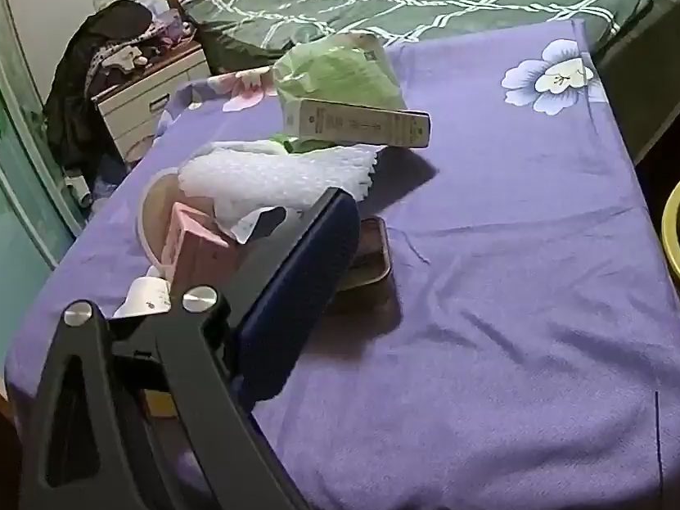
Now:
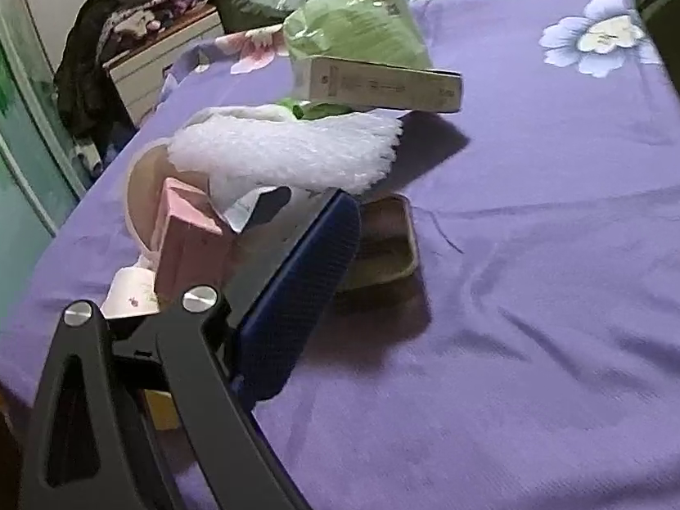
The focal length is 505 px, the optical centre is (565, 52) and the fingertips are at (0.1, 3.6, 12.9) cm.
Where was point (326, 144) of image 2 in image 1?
[315, 173]
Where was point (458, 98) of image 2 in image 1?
[427, 135]
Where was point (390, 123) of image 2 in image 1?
[368, 155]
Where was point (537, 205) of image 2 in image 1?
[493, 225]
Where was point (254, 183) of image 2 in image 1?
[256, 205]
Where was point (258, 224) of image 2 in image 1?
[259, 238]
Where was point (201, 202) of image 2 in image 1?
[207, 222]
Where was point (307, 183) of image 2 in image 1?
[299, 204]
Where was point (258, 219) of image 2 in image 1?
[258, 234]
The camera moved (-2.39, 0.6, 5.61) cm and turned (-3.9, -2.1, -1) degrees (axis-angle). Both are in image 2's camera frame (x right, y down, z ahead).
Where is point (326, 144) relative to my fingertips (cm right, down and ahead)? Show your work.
In image 1: (315, 173)
Lens distortion: too large to triangulate
Depth by eye ≈ 25.9 cm
Right of the camera ≈ -13.5 cm
Down from the camera ≈ 5.2 cm
From the fingertips = (right, down, depth) − fingertips = (-13.5, 5.2, 25.9) − (0.1, 3.6, 12.9) = (-13.6, 1.6, 13.0) cm
Is that point where the fingertips would close? no
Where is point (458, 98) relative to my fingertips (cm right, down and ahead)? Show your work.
In image 1: (427, 135)
Lens distortion: too large to triangulate
Depth by eye ≈ 37.6 cm
Right of the camera ≈ -8.1 cm
Down from the camera ≈ 3.5 cm
From the fingertips = (right, down, depth) − fingertips = (-8.1, 3.5, 37.6) − (0.1, 3.6, 12.9) = (-8.2, -0.1, 24.7) cm
Is that point where the fingertips would close? no
